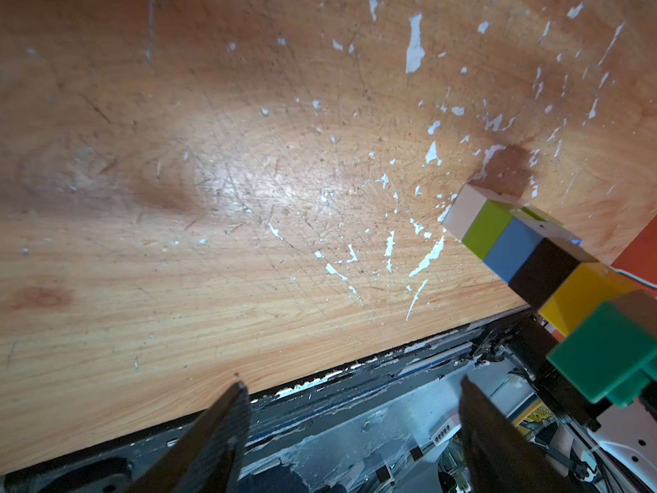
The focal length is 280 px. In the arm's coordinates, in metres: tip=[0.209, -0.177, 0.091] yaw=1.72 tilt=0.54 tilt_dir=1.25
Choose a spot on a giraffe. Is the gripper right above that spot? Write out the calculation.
Giraffe: at (518, 251)
Going straight down, the gripper lands at: (281, 253)
Gap right in the picture ≈ 0.122 m
Gap up in the picture ≈ -0.009 m
Picture right, in the arm's axes = (cos(yaw), sin(yaw)) = (cos(1.72), sin(1.72)) = (-0.149, 0.989)
Picture up, in the arm's axes = (-sin(yaw), cos(yaw)) = (-0.989, -0.149)
Move = gap right × picture right + gap up × picture up = 0.122 × (-0.149, 0.989) + (-0.009) × (-0.989, -0.149) = (-0.009, 0.122) m
Goal = tip + move = (0.209, -0.177) + (-0.009, 0.122) = (0.200, -0.055) m
Length of the move = √((-0.009)² + 0.122²) = 0.122 m
Lined up (within 0.02 m)? 0.122 ≥ 0.02, so no
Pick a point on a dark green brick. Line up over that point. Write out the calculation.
Dark green brick: at (609, 354)
Going straight down, the gripper lands at: (281, 253)
Gap right in the picture ≈ 0.105 m
Gap up in the picture ≈ -0.011 m
Picture right, in the arm's axes = (cos(yaw), sin(yaw)) = (cos(1.72), sin(1.72)) = (-0.149, 0.989)
Picture up, in the arm's axes = (-sin(yaw), cos(yaw)) = (-0.989, -0.149)
Move = gap right × picture right + gap up × picture up = 0.105 × (-0.149, 0.989) + (-0.011) × (-0.989, -0.149) = (-0.005, 0.105) m
Goal = tip + move = (0.209, -0.177) + (-0.005, 0.105) = (0.204, -0.072) m
Length of the move = √((-0.005)² + 0.105²) = 0.105 m
Lined up before the move (within 0.02 m)? 0.105 ≥ 0.02, so no
